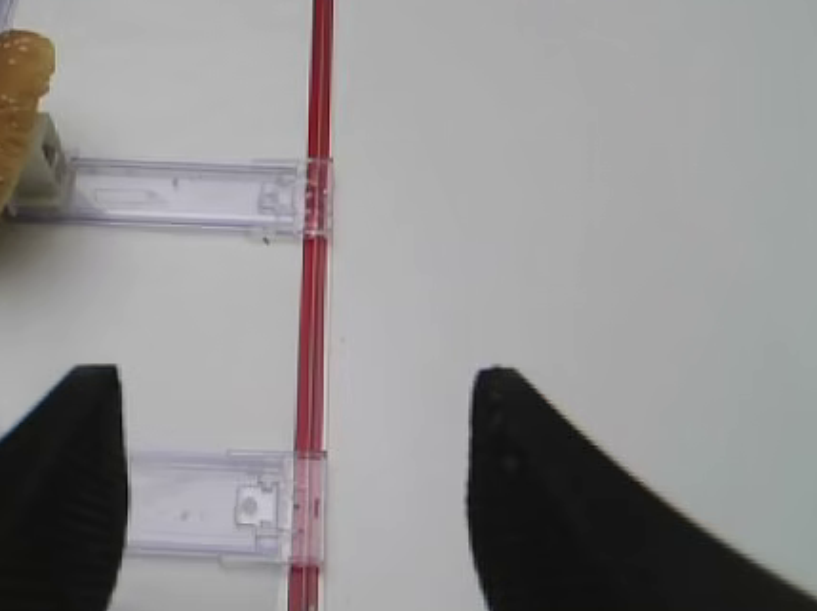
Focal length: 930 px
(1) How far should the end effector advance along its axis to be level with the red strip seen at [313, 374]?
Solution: Approx. 8.3 in
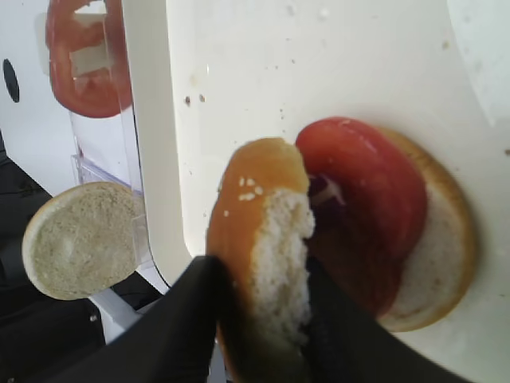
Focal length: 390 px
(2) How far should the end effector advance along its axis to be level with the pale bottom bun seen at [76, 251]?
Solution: Approx. 5.8 in
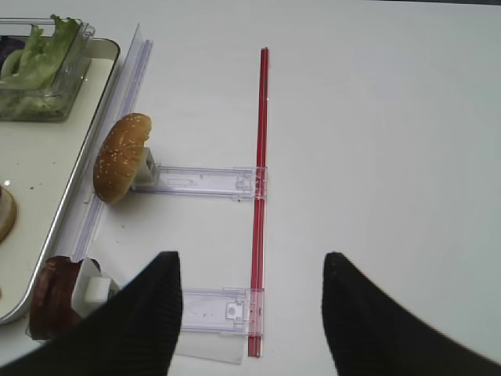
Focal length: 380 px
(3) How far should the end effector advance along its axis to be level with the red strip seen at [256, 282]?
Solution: Approx. 7.3 in
